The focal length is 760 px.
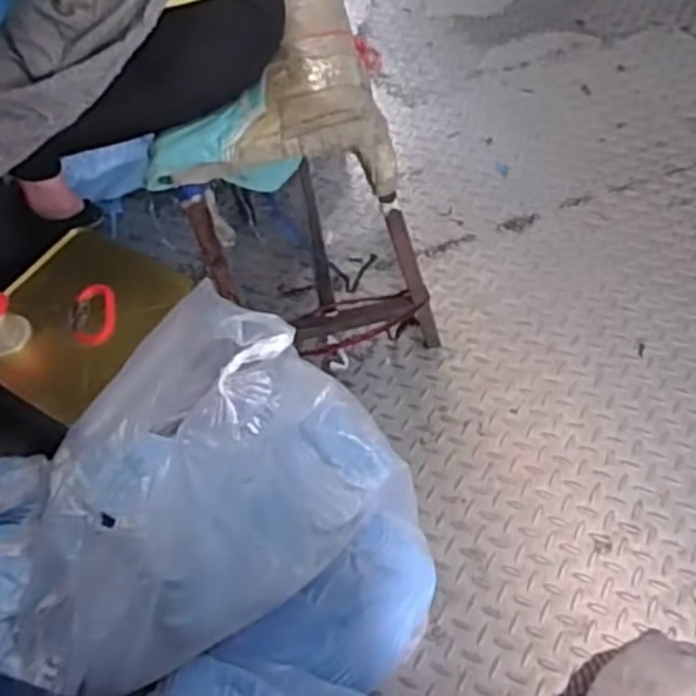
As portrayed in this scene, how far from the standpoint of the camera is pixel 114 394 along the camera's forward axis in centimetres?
85.8

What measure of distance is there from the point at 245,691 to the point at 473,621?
34.3 centimetres

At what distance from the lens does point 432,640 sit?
40.83 inches

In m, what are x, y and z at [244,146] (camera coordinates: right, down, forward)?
(-0.118, -0.236, 0.889)

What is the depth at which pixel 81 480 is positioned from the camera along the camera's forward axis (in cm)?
81.7

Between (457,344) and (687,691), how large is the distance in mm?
797

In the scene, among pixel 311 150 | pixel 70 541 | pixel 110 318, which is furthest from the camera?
pixel 110 318

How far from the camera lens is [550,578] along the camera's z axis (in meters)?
1.040

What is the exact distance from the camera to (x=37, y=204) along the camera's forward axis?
49.75 inches

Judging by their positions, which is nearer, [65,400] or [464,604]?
[65,400]

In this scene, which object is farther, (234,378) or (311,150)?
(311,150)

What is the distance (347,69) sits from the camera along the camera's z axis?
929mm

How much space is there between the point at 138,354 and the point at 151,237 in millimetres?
774

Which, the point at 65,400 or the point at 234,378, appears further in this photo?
the point at 65,400

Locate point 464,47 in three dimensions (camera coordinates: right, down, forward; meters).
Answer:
(0.275, -0.705, 1.729)

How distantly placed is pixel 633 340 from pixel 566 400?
0.542ft

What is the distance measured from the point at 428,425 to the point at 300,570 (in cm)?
40.7

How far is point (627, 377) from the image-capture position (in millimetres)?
1175

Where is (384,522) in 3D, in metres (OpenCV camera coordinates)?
(0.047, 0.204, 0.916)

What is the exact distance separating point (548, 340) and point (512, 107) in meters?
0.625

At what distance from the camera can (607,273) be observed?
51.12 inches

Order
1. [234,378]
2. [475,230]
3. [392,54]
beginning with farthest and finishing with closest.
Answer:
[392,54] → [475,230] → [234,378]

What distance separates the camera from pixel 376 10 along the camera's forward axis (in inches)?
72.96
